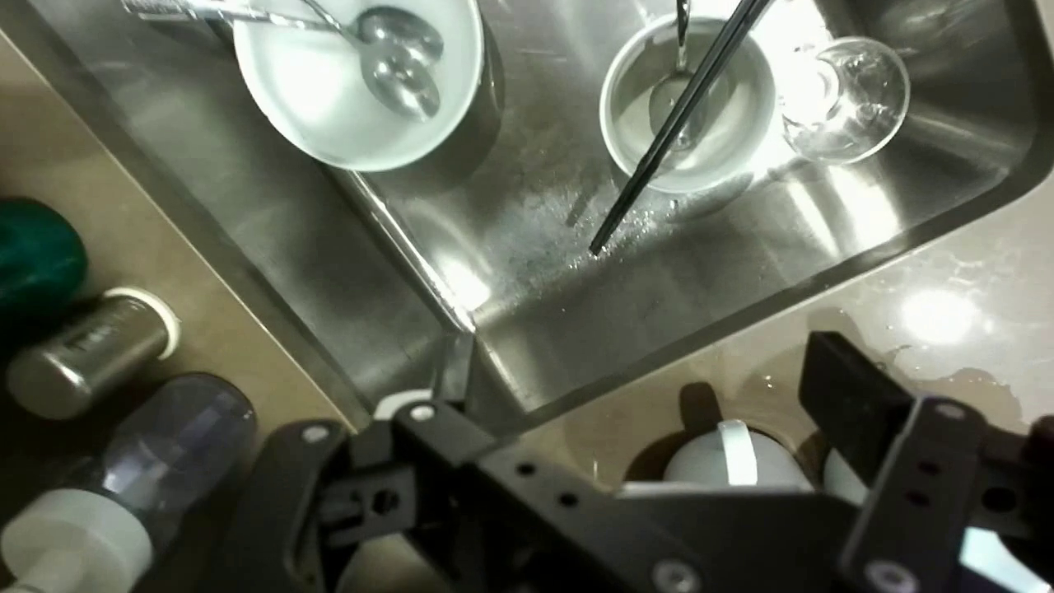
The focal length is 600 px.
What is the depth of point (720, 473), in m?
0.30
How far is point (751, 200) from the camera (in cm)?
46.8
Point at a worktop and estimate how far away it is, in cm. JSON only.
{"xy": [1012, 273], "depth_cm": 29.1}
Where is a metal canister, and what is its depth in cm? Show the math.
Position in the image: (91, 355)
Opposite edges: (71, 322), (115, 388)
Span in the image = sqrt((115 - 71)^2 + (388 - 322)^2) = 79 px
Real span ≈ 4.1 cm
Distance = focal length * real span / span in the image = 600 * 4.1 / 79 = 31.1 cm
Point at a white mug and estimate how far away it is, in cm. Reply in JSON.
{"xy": [779, 468], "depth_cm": 30.7}
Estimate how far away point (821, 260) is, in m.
0.47
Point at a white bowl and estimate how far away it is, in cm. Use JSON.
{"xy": [305, 106], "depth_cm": 42.8}
